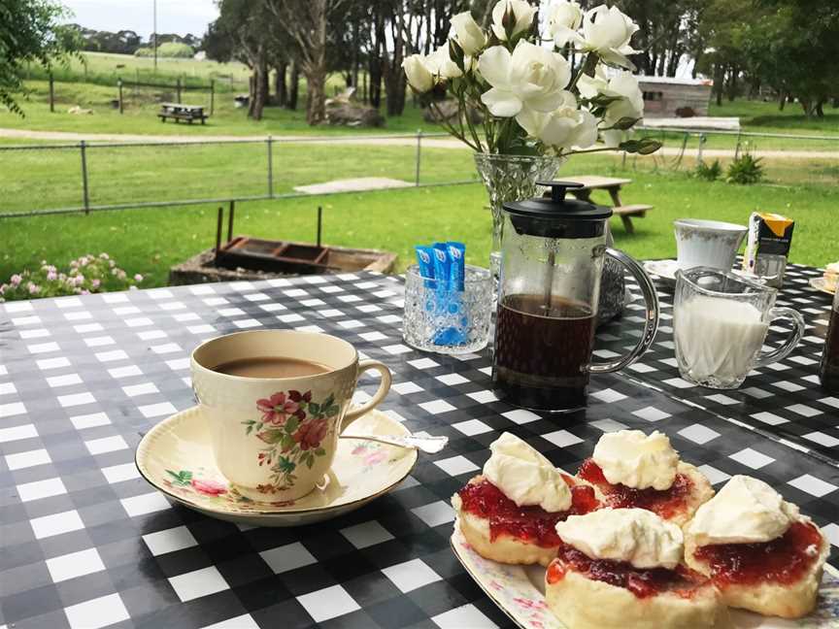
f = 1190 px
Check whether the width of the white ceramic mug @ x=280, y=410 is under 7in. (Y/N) Y.
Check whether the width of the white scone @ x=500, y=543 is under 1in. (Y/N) N.
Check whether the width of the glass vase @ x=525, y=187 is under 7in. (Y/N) Y.
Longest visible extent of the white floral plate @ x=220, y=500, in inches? 5.5in.
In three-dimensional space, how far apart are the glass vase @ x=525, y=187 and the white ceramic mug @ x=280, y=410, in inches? 14.7in.
